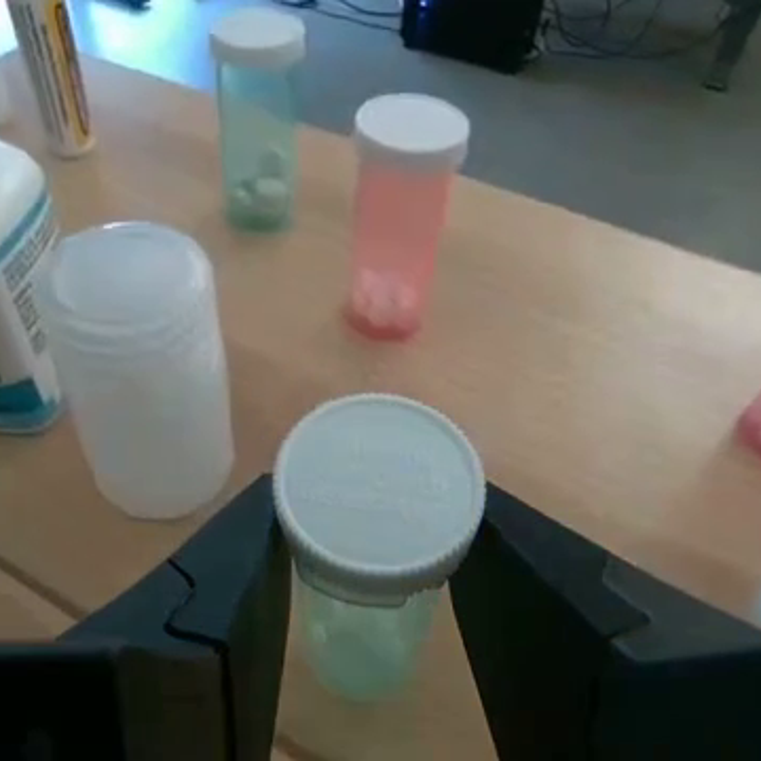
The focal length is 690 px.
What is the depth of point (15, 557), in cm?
15.1
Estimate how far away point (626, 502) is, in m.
0.167
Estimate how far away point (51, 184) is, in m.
0.243
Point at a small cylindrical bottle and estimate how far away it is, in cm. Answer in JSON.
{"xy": [258, 34], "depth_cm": 18.6}
